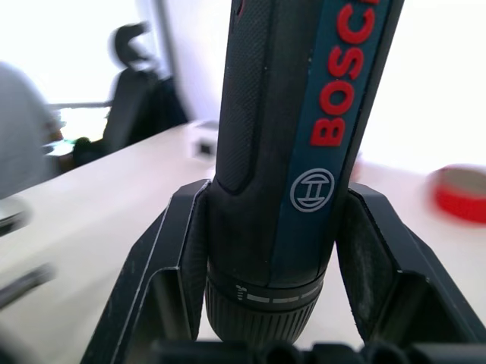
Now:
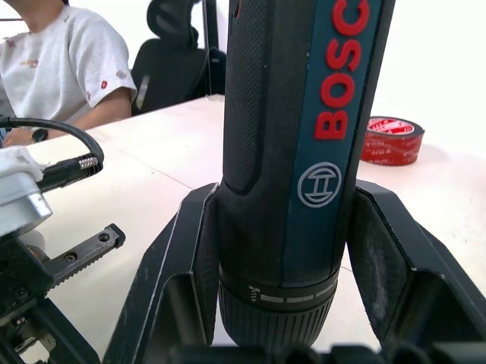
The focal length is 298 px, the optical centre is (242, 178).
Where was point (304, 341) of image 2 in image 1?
on the gripper
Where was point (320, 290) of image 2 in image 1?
on the gripper
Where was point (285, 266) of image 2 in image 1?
on the gripper
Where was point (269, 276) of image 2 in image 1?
on the gripper
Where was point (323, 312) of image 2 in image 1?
on the gripper
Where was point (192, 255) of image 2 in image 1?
on the gripper
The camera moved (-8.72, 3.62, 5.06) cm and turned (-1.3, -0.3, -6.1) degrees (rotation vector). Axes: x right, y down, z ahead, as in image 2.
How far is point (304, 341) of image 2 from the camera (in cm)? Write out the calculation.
Match in image 1: it moves with the camera, so can't triangulate
Depth by eye ≈ 8.9 cm
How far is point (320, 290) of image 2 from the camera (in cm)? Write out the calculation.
Match in image 1: it moves with the camera, so can't triangulate
Depth by eye ≈ 8.3 cm
